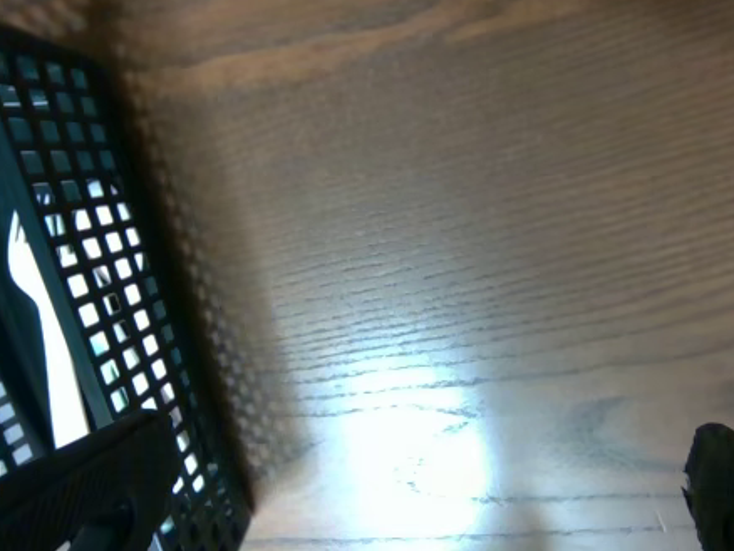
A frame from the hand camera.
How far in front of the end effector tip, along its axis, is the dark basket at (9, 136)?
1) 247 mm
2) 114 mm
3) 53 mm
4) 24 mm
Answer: 2)
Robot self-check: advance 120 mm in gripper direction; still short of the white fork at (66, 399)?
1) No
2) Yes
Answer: 2)
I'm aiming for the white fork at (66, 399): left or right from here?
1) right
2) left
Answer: 2)
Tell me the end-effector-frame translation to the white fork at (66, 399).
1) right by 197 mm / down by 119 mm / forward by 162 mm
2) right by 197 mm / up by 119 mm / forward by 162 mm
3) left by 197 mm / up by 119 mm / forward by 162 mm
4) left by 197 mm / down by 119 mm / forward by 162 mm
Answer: 4)
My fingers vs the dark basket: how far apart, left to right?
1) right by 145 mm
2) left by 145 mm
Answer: 2)
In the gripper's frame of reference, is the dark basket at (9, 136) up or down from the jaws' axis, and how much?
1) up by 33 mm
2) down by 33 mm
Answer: 1)
